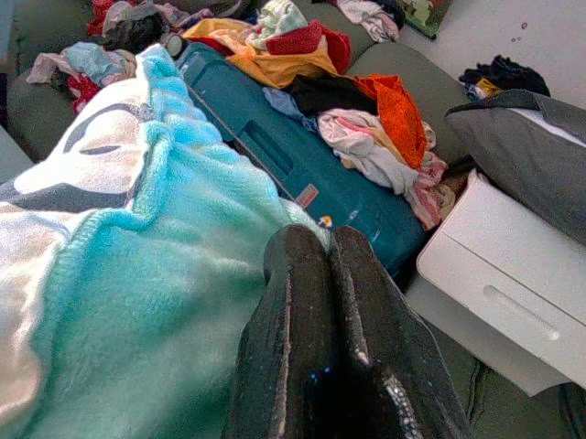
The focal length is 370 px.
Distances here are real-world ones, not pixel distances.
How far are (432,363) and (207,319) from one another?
53 mm

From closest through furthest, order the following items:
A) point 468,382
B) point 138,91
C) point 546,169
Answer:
point 138,91, point 546,169, point 468,382

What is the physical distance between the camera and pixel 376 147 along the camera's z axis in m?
0.71

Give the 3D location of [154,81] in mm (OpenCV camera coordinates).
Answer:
(-63, -61, 166)

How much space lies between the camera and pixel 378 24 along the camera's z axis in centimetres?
125.7

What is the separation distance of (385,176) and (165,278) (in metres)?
0.68

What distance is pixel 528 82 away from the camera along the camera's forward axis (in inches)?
42.31

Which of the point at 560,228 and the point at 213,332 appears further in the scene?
the point at 560,228

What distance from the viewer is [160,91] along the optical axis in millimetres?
162

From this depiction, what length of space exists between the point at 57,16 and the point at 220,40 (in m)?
0.58

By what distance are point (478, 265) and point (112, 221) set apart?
675mm

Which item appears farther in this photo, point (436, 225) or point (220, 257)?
point (436, 225)

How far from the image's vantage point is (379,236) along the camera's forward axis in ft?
2.08

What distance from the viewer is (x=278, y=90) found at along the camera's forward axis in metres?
0.78

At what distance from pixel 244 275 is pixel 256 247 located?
1.3 centimetres

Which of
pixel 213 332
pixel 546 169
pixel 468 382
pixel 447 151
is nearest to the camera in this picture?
pixel 213 332

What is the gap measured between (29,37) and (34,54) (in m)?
0.05

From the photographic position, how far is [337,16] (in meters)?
1.26

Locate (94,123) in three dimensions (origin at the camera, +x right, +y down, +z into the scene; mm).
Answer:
(-79, -37, 145)

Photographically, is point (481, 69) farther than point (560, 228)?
Yes

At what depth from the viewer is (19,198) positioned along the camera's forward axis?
0.11 m

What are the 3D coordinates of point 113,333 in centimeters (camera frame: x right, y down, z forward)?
(-3.7, 2.4, 7.6)

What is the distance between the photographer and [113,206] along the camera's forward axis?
0.10m
